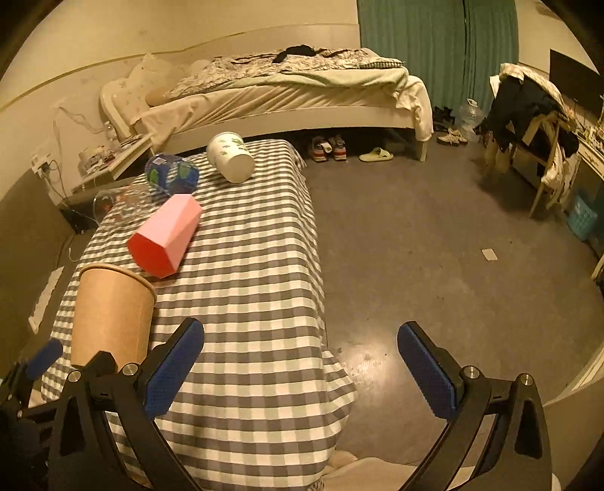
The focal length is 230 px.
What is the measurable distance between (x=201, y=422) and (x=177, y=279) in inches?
6.04

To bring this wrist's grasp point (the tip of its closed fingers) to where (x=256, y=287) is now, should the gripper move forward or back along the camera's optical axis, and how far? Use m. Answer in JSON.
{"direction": "forward", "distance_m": 0.088}

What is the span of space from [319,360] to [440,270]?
83.7 cm

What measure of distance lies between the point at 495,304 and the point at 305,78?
4.731ft

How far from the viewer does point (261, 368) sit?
164mm

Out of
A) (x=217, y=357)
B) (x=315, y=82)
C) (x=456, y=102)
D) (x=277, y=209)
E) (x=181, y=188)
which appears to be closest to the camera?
(x=217, y=357)

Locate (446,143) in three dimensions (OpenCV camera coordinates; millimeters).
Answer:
(1314, -1004, 1647)

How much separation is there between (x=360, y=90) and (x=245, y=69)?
73.5cm

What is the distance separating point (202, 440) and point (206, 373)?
0.193 feet

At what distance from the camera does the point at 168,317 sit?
19.9 centimetres

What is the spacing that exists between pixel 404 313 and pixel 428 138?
1.203 m

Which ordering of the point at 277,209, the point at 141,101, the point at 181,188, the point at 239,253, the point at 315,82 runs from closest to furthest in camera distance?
the point at 239,253, the point at 277,209, the point at 181,188, the point at 315,82, the point at 141,101

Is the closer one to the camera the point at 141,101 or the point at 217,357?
the point at 217,357

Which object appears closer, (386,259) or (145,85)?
(386,259)

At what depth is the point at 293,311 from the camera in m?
0.198

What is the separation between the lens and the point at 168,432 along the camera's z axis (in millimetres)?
122

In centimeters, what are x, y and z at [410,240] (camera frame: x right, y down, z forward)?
(47.2, -5.6, 93.3)

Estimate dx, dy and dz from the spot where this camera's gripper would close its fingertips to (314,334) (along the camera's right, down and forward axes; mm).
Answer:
(9, 30, 56)

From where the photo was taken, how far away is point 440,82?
203.8cm

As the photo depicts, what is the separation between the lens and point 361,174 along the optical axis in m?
1.321

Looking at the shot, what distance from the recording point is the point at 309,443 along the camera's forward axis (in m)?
0.122

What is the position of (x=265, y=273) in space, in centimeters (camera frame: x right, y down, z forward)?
(-3.5, 2.0, 22.7)

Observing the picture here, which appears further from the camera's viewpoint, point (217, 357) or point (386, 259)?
point (386, 259)

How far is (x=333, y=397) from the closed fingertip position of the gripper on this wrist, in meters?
0.094

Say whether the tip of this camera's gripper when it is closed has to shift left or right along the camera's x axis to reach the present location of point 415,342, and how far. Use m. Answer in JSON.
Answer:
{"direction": "right", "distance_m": 0.048}

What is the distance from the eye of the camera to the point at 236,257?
246mm

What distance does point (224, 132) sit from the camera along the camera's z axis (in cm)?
121.7
